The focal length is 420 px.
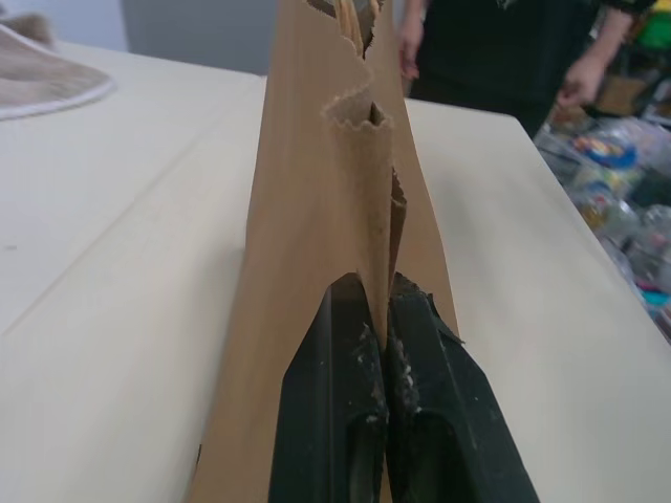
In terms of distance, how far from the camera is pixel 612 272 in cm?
33.0

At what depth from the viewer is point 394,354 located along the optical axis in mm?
64

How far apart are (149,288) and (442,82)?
2.752 ft

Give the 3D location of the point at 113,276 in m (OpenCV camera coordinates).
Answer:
(-0.139, 0.014, 0.257)

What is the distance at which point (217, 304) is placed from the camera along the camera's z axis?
0.248 m

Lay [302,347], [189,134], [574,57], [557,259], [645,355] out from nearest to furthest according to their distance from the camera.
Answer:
[302,347]
[645,355]
[557,259]
[189,134]
[574,57]

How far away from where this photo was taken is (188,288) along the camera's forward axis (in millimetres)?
256

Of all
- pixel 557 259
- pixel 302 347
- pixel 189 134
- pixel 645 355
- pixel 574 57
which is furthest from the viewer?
pixel 574 57

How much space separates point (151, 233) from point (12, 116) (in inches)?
9.96

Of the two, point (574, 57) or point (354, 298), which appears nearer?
point (354, 298)

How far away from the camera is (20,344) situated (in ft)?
0.691

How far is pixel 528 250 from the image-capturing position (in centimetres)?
33.8

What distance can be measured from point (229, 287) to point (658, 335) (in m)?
0.291

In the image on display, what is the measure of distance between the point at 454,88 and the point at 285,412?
962 millimetres

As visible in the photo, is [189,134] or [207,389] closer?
[207,389]

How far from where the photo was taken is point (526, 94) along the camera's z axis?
34.87 inches

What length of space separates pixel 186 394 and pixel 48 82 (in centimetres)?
44.9

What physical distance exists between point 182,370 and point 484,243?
0.807ft

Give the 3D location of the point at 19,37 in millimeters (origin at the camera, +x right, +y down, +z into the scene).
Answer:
(-367, -252, 473)

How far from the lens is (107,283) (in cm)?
25.1

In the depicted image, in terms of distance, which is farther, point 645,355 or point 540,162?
point 540,162

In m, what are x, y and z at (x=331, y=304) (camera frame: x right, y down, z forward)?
(-0.001, 0.009, 0.070)

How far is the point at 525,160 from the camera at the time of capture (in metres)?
0.505
